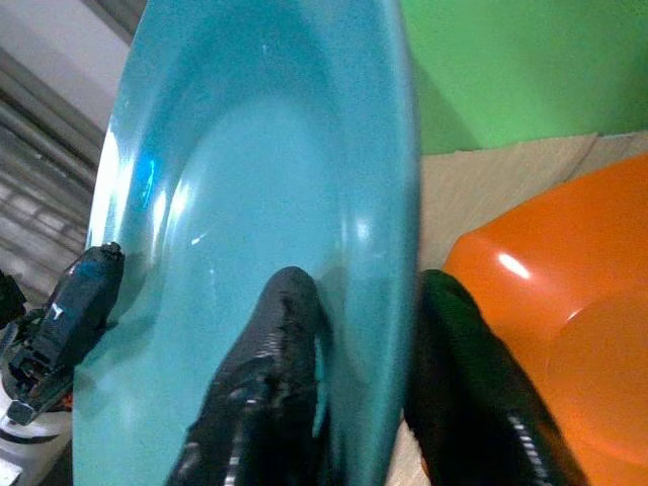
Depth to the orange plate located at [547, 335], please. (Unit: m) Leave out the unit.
0.253
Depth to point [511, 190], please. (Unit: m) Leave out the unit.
0.369
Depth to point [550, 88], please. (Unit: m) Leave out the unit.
0.321
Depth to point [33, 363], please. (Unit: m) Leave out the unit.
0.203
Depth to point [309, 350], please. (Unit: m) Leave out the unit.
0.071
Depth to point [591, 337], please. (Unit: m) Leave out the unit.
0.236
